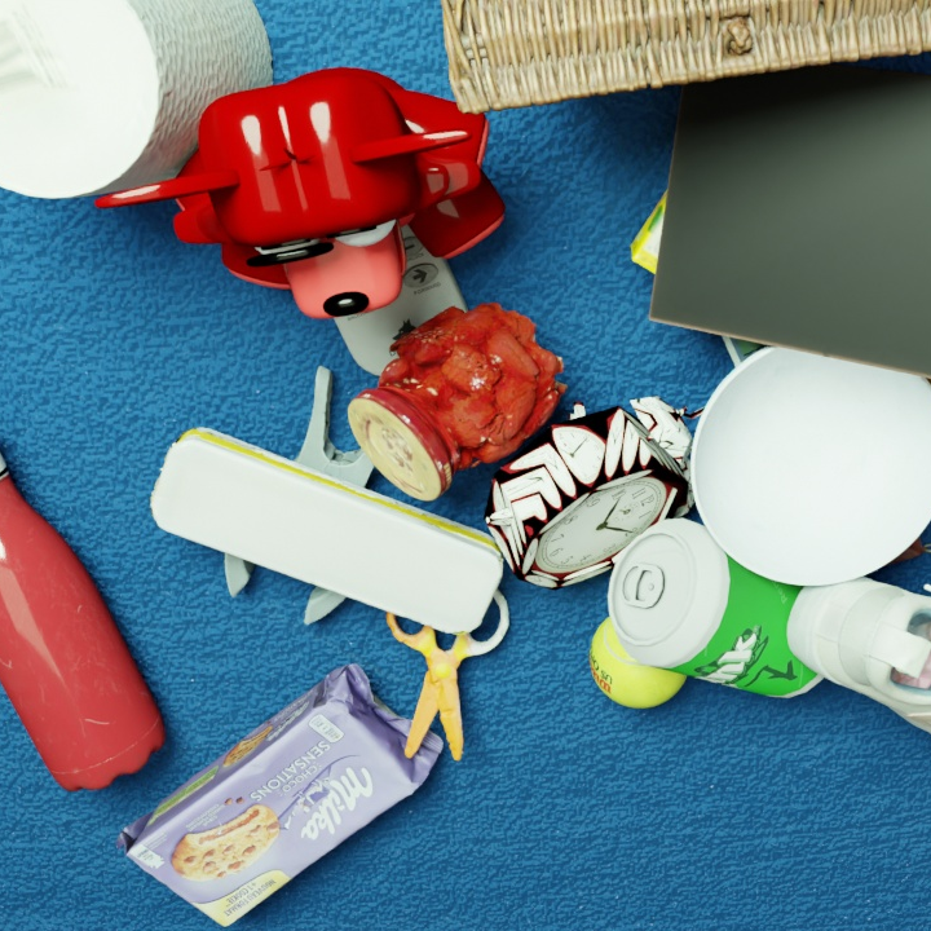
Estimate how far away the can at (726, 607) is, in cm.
72.2
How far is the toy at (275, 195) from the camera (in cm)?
56.9
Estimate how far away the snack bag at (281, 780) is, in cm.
79.7
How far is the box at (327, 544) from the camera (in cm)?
71.7
